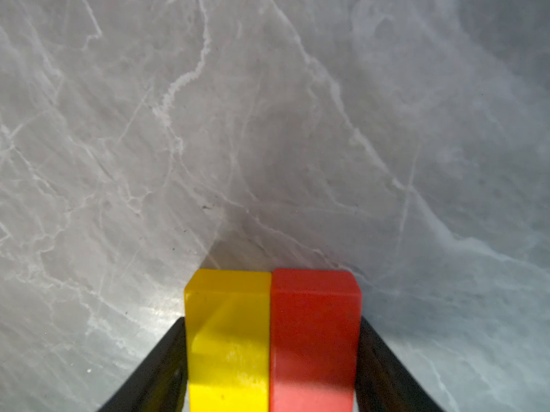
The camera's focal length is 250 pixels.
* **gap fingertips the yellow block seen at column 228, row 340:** 17 millimeters
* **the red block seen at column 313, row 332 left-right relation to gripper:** Right
